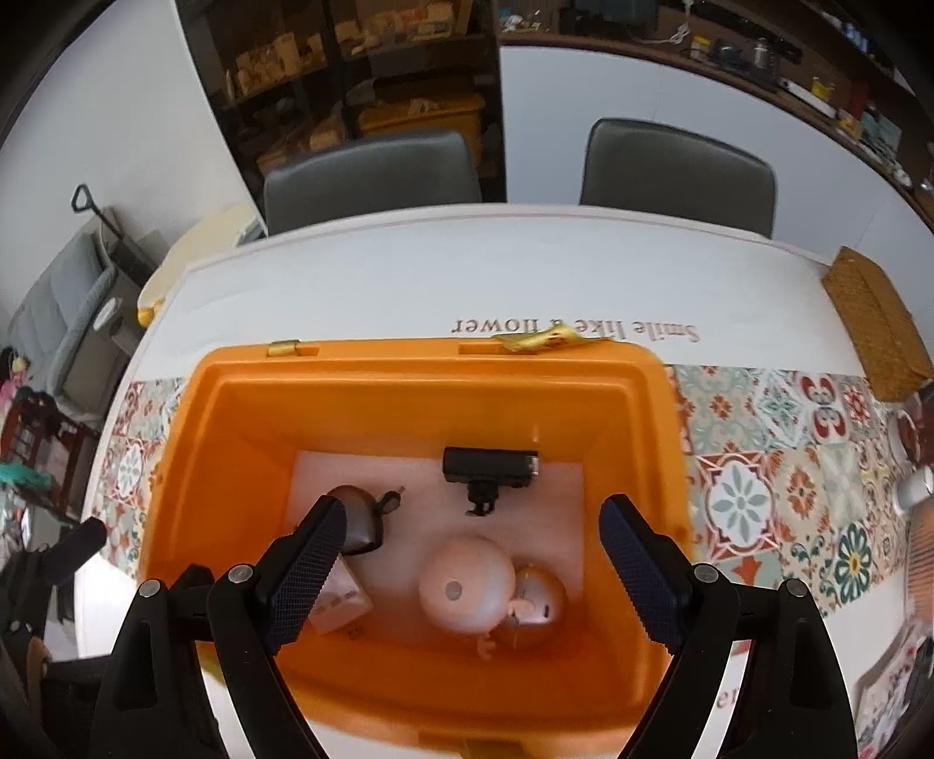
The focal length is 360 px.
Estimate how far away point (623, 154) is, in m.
0.428
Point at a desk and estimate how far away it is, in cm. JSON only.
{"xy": [408, 280], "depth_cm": 42.3}
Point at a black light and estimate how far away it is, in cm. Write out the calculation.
Position in the image: (490, 467)
Opposite edges: (446, 480), (528, 484)
Span in the image = sqrt((528 - 446)^2 + (484 - 480)^2) = 82 px
Actual span: about 6.3 cm
Depth = focal length * actual span / span in the image = 360 * 6.3 / 82 = 27.7 cm
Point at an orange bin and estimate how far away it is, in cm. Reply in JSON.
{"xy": [408, 402], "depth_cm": 21.0}
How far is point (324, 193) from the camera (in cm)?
49.3
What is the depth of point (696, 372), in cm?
32.6
